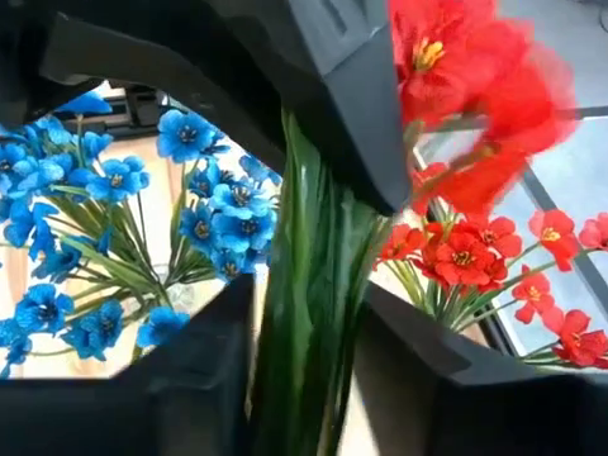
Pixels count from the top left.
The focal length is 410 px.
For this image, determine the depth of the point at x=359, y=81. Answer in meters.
Close to 0.076m.
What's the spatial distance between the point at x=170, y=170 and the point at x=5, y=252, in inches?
Approximately 9.2in.
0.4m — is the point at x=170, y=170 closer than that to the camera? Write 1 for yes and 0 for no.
0
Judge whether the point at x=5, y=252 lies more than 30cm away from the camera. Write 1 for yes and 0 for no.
1
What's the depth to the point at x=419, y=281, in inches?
The depth is 11.5in.
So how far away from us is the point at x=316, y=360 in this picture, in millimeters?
Looks like 84mm.
